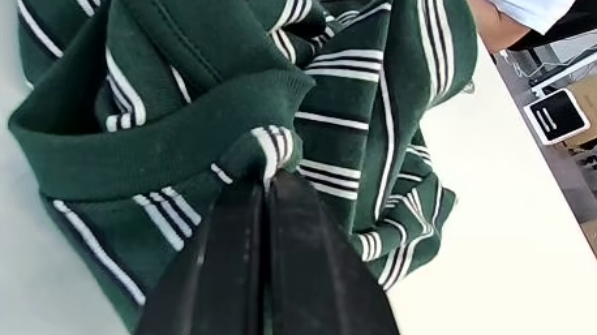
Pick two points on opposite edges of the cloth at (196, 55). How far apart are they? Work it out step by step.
Physical size ≈ 16.0 cm
Opposite edges: (23, 69), (474, 34)
Apparent size = √((474 − 23)² + (69 − 34)²) = 452 px
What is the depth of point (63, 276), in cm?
12.1
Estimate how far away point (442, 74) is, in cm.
14.1
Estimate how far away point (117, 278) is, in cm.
11.0
